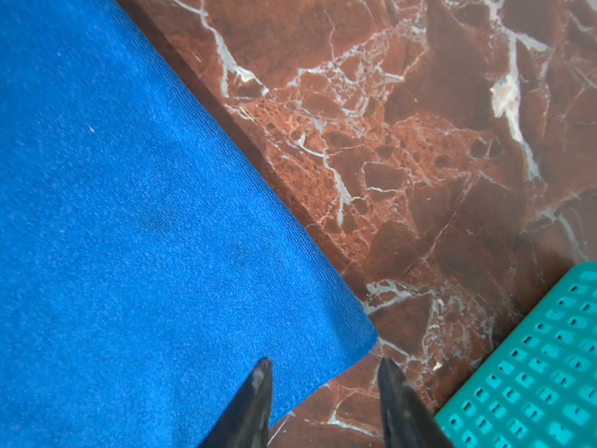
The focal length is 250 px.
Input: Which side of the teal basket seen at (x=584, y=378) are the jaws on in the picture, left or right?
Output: left
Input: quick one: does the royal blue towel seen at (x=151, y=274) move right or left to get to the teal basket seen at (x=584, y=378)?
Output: right
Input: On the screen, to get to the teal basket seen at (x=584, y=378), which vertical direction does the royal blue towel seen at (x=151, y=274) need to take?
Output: down
